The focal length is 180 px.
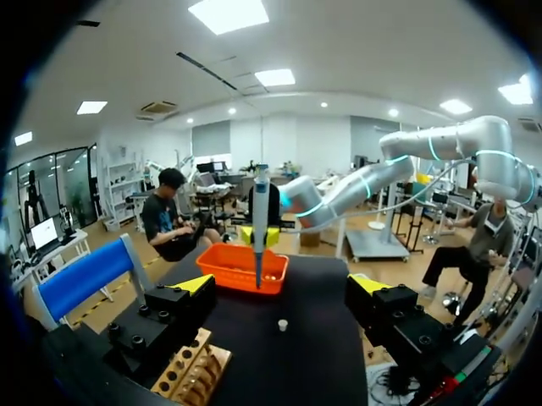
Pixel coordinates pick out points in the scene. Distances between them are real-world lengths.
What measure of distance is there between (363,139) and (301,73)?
10.348 ft

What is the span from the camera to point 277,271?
63.1 centimetres

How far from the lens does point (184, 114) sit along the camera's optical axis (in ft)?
11.556

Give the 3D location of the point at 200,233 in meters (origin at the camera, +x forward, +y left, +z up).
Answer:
(1.462, 0.693, -0.186)

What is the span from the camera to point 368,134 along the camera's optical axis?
4.532 m

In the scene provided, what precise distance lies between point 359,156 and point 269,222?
5096 millimetres

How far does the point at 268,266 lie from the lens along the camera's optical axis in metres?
0.636

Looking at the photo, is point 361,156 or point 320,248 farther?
point 361,156

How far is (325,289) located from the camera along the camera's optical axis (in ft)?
1.755

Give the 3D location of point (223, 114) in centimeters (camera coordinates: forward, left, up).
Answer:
(439.9, 157.5, 276.4)

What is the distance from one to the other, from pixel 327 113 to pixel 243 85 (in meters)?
2.767

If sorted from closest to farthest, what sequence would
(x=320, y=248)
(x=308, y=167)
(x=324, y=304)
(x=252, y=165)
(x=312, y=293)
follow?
1. (x=324, y=304)
2. (x=312, y=293)
3. (x=320, y=248)
4. (x=252, y=165)
5. (x=308, y=167)

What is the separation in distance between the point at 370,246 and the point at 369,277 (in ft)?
1.855

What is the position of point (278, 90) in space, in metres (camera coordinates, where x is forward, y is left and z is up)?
(3.144, 0.028, 2.529)

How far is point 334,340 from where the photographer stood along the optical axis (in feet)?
1.120

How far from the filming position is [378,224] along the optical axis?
3009 millimetres

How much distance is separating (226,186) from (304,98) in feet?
8.594

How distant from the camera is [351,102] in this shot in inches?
131.39

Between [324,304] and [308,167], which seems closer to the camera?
[324,304]

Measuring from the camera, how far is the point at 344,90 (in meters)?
2.857

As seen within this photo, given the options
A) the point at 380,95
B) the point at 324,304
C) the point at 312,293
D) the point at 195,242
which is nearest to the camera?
the point at 324,304

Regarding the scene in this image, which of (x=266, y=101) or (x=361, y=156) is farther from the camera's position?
(x=361, y=156)

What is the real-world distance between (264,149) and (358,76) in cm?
344.9
